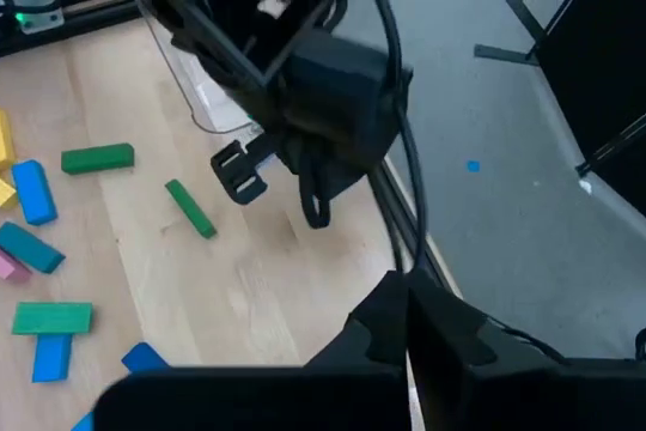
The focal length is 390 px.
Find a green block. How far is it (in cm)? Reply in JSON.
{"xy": [195, 216], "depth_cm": 43.2}
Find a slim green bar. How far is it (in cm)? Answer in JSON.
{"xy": [105, 157], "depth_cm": 45.0}
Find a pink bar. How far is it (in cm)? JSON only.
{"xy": [10, 269], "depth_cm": 39.4}
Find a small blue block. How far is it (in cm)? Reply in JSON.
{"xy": [30, 181], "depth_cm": 43.4}
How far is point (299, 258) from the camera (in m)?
0.445
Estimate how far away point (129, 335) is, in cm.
40.6
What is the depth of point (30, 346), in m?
0.396
